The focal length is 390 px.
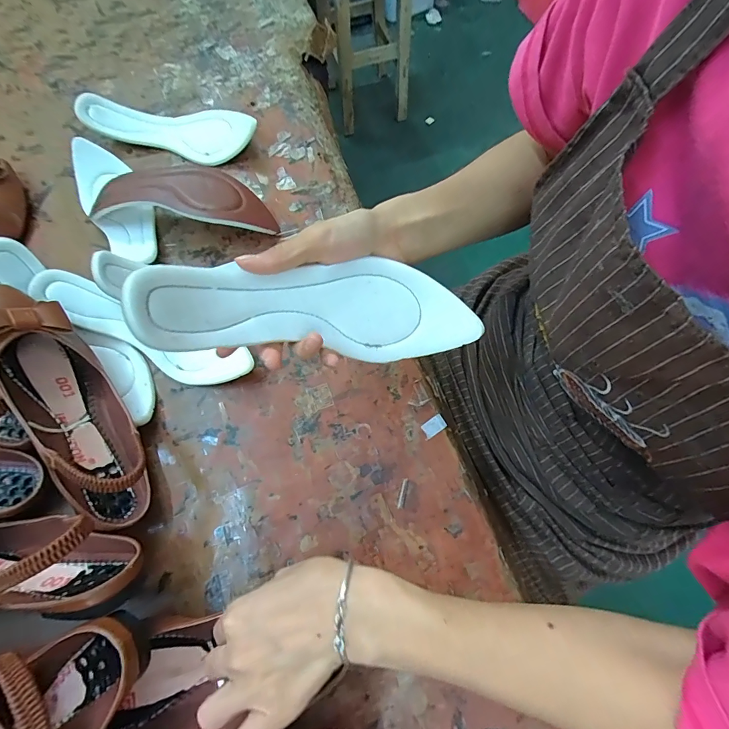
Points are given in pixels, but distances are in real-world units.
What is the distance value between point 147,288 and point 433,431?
28.1cm

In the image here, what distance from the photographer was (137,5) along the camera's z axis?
25.36 inches

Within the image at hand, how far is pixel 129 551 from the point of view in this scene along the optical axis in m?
0.33

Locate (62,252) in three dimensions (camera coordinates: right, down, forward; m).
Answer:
(-0.389, -0.144, 0.501)

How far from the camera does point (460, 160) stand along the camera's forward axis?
1.62 metres

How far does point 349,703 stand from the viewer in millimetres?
320

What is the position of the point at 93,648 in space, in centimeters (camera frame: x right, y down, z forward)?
(-20.4, 21.4, 29.4)

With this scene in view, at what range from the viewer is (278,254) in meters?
0.26

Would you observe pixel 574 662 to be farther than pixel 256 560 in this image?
No

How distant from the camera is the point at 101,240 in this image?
49.7 cm

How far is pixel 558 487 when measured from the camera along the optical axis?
0.39 meters

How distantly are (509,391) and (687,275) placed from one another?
0.22 meters

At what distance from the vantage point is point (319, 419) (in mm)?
404

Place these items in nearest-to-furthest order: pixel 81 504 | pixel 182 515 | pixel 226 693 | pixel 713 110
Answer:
pixel 713 110 → pixel 226 693 → pixel 81 504 → pixel 182 515

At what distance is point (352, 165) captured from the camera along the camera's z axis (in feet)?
4.79

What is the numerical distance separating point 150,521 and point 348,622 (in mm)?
236

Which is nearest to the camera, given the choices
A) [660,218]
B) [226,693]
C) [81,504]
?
[660,218]

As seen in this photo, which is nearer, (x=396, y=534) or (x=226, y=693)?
(x=226, y=693)

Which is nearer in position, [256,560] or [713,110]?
[713,110]

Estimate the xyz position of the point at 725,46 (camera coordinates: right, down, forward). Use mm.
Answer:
(155, -136, 167)

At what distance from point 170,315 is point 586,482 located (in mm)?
388

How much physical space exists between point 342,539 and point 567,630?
0.628 feet

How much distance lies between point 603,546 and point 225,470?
395mm
